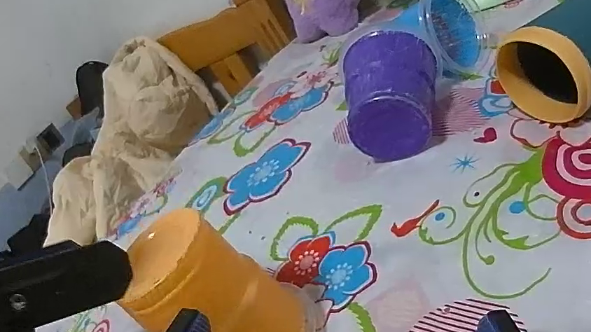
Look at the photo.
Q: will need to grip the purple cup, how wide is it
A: 5.8 centimetres
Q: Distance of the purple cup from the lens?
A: 26.7 centimetres
